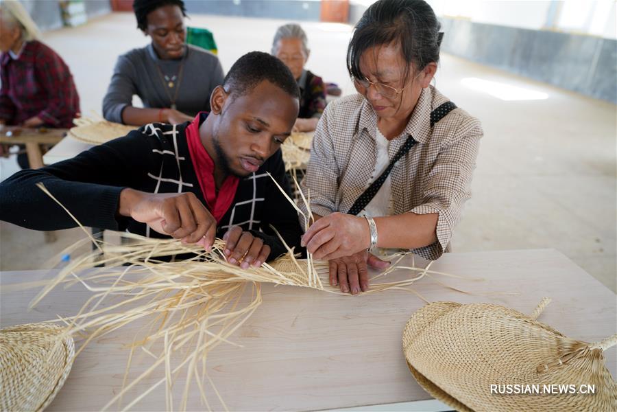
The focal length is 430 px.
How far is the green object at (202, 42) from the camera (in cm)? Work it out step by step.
Edge pixels: (186, 33), (217, 46)
Real size ≈ 25.3 cm
Size in the image = √((217 − 186)² + (46 − 33)²) = 34 px
Depth = focal length × real size / size in the image = 430 × 25.3 / 34 = 320.0 cm
